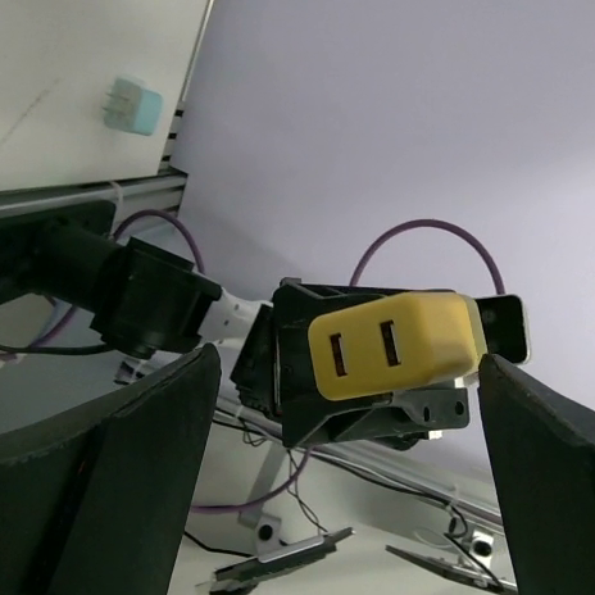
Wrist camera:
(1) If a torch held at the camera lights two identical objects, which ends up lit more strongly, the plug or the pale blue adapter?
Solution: the plug
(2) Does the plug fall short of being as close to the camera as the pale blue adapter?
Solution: no
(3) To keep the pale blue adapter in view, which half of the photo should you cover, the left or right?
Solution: right
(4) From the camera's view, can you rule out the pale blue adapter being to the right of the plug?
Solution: yes
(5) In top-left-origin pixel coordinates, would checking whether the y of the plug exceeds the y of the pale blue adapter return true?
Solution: yes
